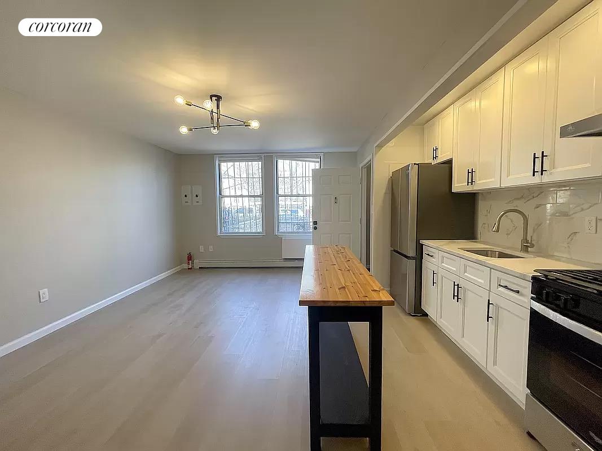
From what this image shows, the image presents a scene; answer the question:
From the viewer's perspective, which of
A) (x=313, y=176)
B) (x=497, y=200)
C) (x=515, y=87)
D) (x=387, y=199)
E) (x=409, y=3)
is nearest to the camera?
(x=409, y=3)

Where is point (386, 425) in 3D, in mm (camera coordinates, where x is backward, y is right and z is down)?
(-1865, 502, 1181)

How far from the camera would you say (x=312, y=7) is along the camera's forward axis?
1716 mm

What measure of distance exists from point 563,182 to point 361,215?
398 centimetres

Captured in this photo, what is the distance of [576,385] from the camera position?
1.40 meters

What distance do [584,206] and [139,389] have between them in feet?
10.8

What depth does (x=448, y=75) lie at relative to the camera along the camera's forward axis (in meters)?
2.16

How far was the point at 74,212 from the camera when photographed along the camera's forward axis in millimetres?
3654

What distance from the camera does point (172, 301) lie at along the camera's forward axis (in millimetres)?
4348

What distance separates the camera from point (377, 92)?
9.82 ft

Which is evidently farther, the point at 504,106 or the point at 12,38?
the point at 504,106

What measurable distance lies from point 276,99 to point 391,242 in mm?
2441

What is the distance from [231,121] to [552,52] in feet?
10.7

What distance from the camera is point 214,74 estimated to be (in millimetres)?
2584

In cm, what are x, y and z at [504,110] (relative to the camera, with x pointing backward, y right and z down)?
(-249, 160, -90)

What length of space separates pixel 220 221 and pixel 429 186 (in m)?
4.46

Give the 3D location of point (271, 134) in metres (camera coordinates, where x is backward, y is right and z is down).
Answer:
(-4.78, -0.45, -1.38)

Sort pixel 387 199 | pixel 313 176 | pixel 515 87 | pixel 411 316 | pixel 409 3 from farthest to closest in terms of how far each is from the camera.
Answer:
pixel 313 176 → pixel 387 199 → pixel 411 316 → pixel 515 87 → pixel 409 3

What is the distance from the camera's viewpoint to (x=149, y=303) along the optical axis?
4.27 metres

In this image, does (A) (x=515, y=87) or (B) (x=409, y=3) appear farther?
(A) (x=515, y=87)

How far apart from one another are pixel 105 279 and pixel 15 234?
1374 millimetres

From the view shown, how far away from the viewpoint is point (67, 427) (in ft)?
6.16
